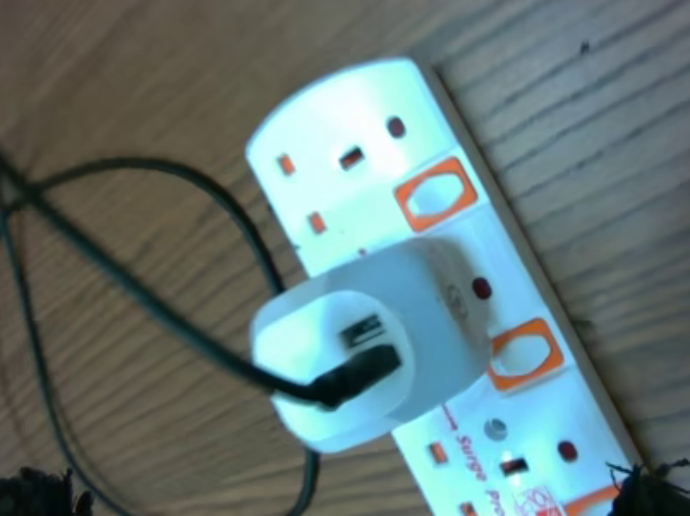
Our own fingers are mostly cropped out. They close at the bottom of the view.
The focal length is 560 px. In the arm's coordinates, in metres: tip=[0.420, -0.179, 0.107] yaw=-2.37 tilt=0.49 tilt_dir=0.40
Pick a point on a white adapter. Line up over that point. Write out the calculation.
White adapter: at (390, 299)
Spot straight below the gripper: (443, 384)
Error right in the picture: about -0.014 m
Error up in the picture: about 0.021 m
Picture right, in the arm's axes = (cos(yaw), sin(yaw)) = (cos(-2.37), sin(-2.37)) = (-0.717, -0.697)
Picture up, in the arm's axes = (-sin(yaw), cos(yaw)) = (0.697, -0.717)
Move = error right * picture right + error up * picture up = -0.014 * (-0.717, -0.697) + 0.021 * (0.697, -0.717) = (0.025, -0.005) m
New position = tip + move = (0.420, -0.179) + (0.025, -0.005) = (0.445, -0.184) m
Length of the move = sqrt(0.025^2 + (-0.005)^2) = 0.025 m
Lined up already (within 0.02 m)? 0.025 >= 0.02, so no
